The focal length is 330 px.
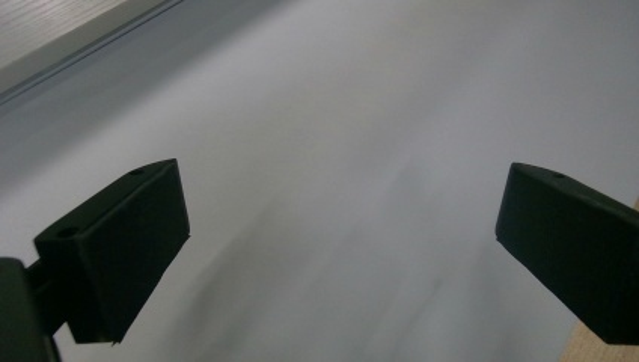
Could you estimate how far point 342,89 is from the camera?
0.161m

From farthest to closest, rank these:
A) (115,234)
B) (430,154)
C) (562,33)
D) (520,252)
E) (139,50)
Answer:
(562,33)
(139,50)
(430,154)
(520,252)
(115,234)

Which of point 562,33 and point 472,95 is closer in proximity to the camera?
point 472,95

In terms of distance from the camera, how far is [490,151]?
14.8cm

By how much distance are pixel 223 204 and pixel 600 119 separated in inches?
7.28

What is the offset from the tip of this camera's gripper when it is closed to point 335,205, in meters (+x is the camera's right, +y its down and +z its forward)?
(-0.004, 0.004, 0.020)

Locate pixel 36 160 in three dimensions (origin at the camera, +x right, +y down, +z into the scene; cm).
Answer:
(-11.8, -0.8, 13.6)

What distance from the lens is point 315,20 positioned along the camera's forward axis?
7.24 inches

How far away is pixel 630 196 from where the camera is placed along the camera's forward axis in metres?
0.141

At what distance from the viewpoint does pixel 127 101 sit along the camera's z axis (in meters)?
0.152

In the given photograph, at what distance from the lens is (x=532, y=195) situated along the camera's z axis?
0.081 m

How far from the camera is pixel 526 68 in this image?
17.4 cm

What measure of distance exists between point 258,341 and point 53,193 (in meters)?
0.101

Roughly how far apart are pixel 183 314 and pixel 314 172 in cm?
7.2

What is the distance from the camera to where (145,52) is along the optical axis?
0.168 meters

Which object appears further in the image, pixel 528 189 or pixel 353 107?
pixel 353 107

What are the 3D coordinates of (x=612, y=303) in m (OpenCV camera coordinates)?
(0.058, 0.024, 0.064)

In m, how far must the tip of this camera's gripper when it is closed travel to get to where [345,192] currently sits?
0.023

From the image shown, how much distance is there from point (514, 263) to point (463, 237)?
0.021m

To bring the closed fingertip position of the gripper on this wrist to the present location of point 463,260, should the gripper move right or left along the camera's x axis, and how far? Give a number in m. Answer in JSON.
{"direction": "right", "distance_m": 0.045}

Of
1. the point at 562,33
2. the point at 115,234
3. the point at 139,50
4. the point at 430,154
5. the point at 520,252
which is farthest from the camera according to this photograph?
the point at 562,33

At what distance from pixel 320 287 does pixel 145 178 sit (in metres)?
0.070

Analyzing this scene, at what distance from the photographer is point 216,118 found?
0.492 feet

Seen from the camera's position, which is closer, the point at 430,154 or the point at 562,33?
the point at 430,154

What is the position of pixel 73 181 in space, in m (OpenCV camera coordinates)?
(-0.100, 0.001, 0.132)

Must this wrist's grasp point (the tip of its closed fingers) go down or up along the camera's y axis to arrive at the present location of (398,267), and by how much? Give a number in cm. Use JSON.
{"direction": "down", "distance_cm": 2.6}

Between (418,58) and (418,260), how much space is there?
109 mm
